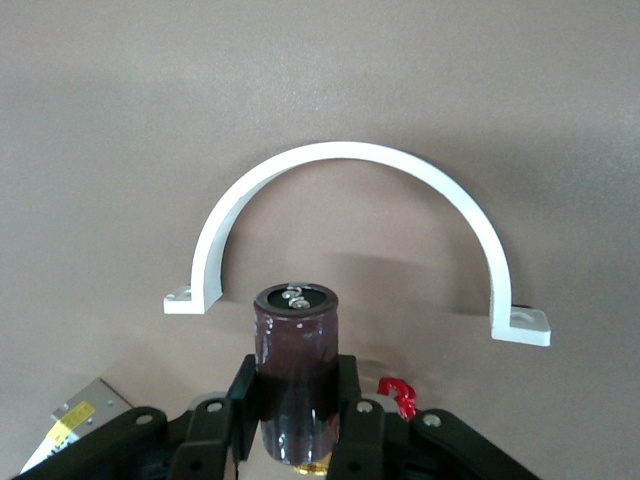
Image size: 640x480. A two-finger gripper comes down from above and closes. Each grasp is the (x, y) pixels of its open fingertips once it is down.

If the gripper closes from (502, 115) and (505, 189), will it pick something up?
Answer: No

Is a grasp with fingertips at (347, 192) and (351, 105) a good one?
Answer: Yes

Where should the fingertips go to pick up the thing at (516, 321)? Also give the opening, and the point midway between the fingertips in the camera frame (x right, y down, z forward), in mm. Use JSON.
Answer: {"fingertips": [[344, 179], [345, 119]], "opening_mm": 29, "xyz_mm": [11, -46, 191]}

